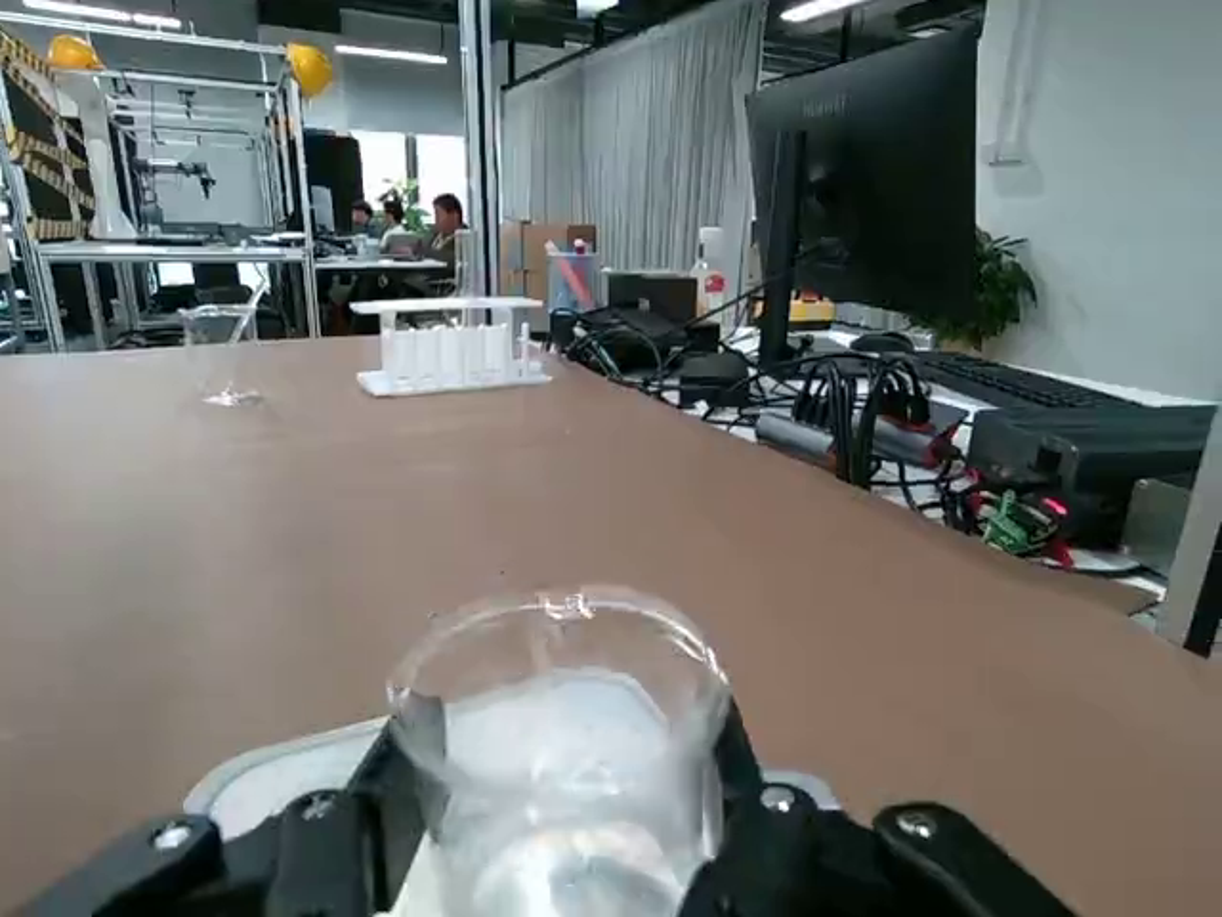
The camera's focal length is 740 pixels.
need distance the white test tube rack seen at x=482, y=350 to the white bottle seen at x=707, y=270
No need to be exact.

60 cm

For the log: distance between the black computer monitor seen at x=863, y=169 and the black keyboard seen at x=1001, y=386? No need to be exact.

33 cm

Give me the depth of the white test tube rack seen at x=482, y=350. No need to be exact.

89 cm

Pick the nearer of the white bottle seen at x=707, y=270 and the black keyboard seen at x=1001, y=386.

the black keyboard

